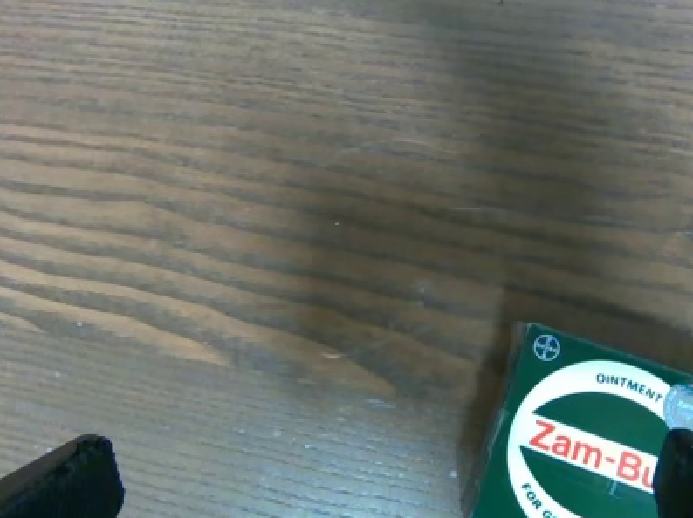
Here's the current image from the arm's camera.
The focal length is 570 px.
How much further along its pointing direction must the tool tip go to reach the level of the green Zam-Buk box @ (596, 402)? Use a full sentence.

Measured along the approach axis, the fingertips are short of the green Zam-Buk box @ (596, 402) by 57 mm.

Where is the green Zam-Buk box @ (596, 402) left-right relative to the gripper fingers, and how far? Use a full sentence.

Compared with the fingertips, the green Zam-Buk box @ (596, 402) sits off to the side by 65 mm right.

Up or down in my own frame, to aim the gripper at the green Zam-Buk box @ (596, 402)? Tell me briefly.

Shift down.

